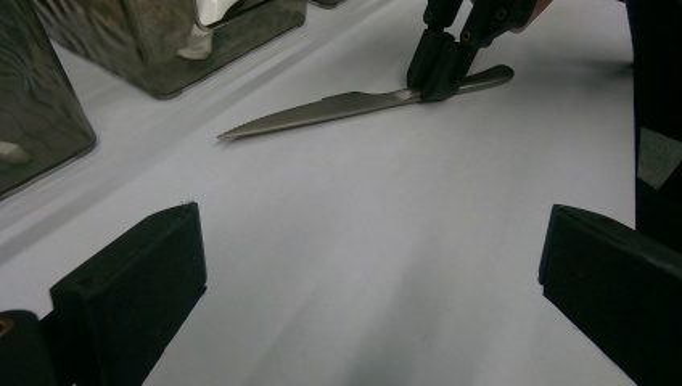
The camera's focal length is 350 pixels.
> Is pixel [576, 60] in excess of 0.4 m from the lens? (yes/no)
No.
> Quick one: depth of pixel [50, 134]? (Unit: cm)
15.9 cm.
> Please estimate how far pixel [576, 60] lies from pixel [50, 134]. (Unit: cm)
39.1 cm.
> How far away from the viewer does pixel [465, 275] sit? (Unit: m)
0.159 m.
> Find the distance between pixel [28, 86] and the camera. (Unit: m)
0.145 m.
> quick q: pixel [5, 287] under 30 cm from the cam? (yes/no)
Yes.
